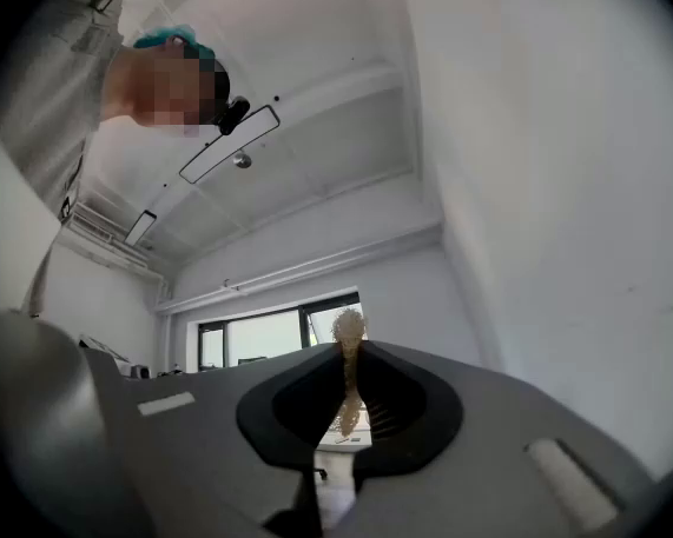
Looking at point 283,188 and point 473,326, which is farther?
point 283,188

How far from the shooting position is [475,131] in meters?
0.544

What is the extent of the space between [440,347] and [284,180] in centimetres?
271.3

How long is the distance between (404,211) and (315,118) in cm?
146.0

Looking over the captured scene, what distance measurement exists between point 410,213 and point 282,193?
71.08 inches

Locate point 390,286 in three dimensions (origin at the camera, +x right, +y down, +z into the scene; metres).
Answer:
(0.585, 0.197, 1.877)

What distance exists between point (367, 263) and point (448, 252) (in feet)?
2.988

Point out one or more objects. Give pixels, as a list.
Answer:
- scrubber (348, 336)

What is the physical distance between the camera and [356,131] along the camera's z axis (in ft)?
5.608

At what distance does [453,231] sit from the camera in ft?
4.362

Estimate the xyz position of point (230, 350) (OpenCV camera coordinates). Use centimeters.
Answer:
(-206.1, 159.0, 309.9)

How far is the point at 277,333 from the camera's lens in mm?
2751

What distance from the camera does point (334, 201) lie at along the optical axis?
2.373 meters

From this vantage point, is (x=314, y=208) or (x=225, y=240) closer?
(x=314, y=208)

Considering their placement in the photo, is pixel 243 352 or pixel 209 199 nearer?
pixel 209 199

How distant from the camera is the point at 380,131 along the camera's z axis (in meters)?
1.705

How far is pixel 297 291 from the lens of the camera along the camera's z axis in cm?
237.6

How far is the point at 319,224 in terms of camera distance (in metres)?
2.335
